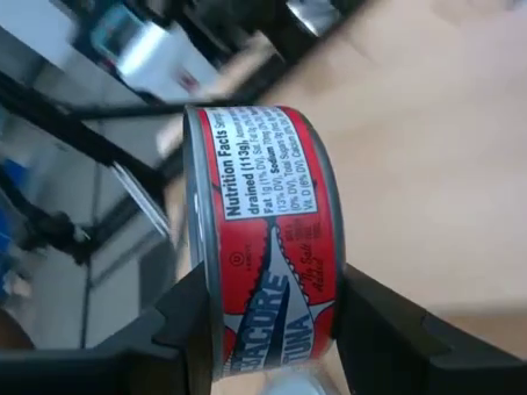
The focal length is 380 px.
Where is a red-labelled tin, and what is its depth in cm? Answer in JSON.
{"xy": [267, 243], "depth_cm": 8.5}
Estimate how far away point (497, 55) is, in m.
0.23
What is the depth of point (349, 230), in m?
0.24
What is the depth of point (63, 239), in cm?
78.3
